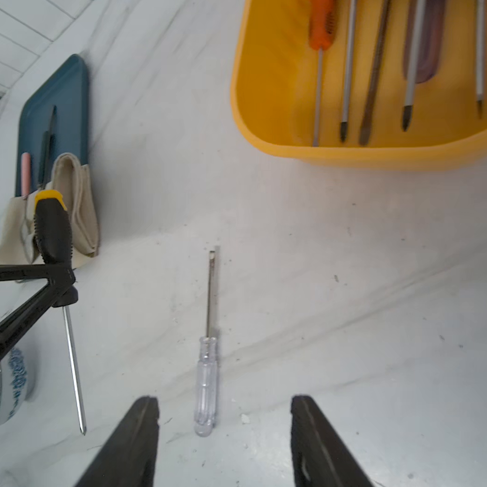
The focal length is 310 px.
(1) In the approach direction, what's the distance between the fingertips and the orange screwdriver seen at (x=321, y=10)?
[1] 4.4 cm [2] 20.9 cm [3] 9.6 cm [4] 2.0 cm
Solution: 2
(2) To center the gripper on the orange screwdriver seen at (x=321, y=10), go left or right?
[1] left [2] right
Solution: 2
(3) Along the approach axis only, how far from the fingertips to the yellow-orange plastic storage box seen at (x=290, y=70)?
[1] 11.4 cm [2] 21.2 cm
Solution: 2
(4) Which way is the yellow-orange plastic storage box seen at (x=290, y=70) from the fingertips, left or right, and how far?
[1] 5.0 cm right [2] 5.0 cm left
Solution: 1
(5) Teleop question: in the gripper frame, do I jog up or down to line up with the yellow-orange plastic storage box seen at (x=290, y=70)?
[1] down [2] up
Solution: 2
